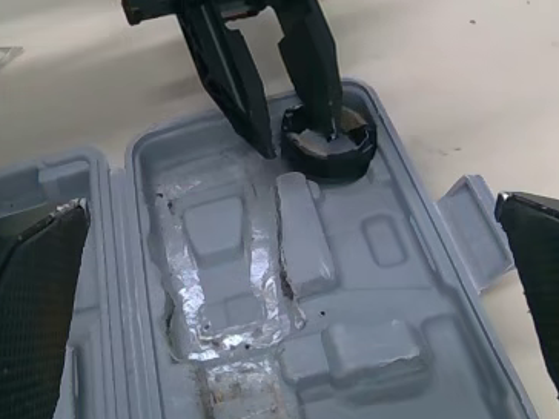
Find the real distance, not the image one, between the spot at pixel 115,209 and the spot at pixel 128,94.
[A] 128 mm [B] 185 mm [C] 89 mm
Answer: C
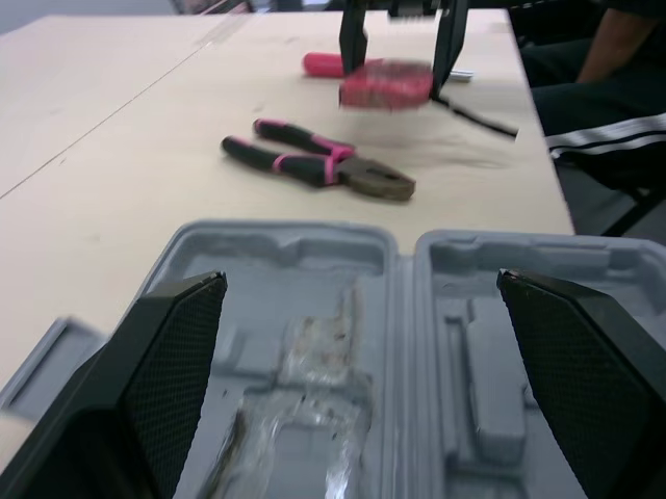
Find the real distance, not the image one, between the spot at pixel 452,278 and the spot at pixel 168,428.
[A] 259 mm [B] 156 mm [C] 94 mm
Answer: B
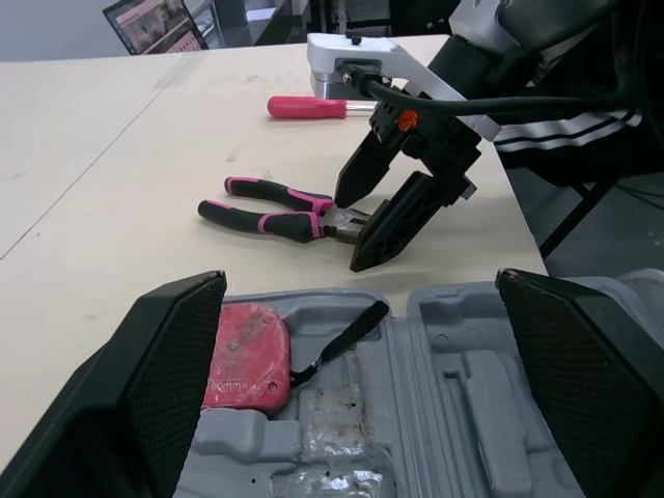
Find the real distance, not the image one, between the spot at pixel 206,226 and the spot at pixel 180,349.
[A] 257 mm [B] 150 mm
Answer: A
